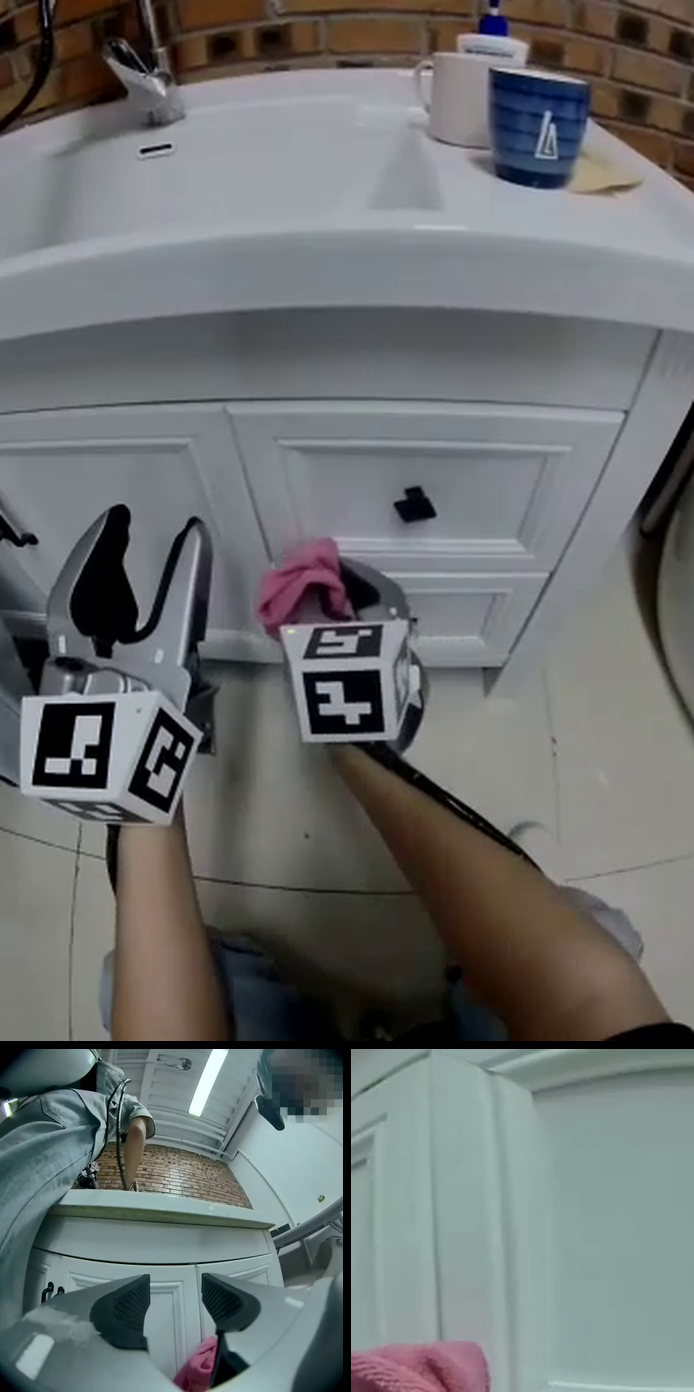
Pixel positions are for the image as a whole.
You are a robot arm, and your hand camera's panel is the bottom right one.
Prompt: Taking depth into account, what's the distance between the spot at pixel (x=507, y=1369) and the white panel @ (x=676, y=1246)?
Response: I get 7.9 centimetres.

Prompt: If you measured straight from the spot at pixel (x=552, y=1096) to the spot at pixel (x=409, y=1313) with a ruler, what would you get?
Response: Best guess: 11.7 centimetres.

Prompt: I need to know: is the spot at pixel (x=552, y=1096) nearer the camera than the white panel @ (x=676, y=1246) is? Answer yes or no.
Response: No.

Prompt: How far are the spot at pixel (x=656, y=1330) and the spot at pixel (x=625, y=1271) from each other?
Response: About 2.4 centimetres, straight-line.

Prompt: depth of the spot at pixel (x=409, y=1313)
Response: Looks like 10.5 centimetres.

